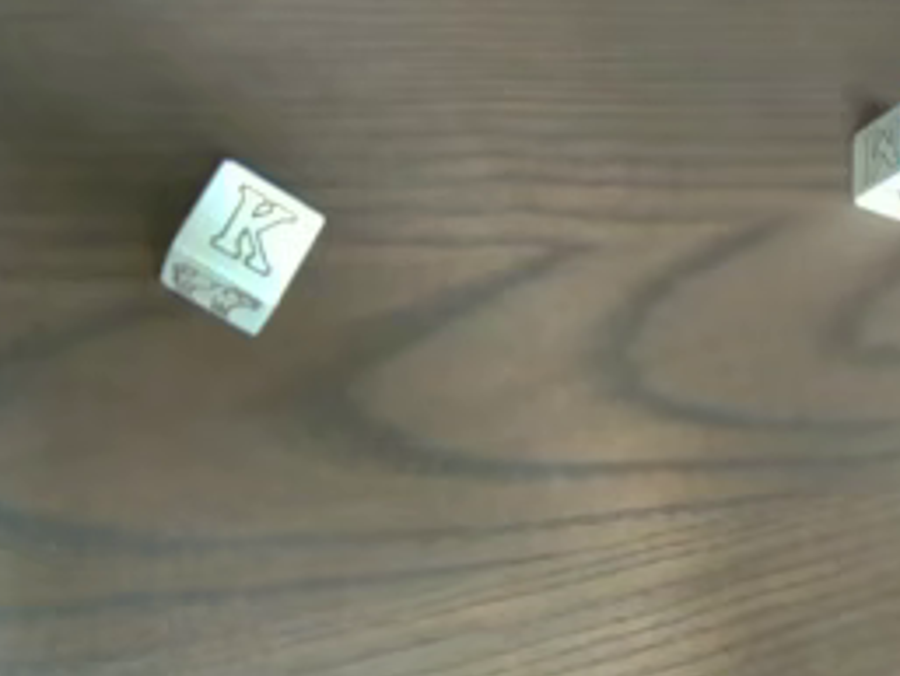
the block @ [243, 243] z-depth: 29.6 cm
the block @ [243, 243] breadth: 3.0 cm
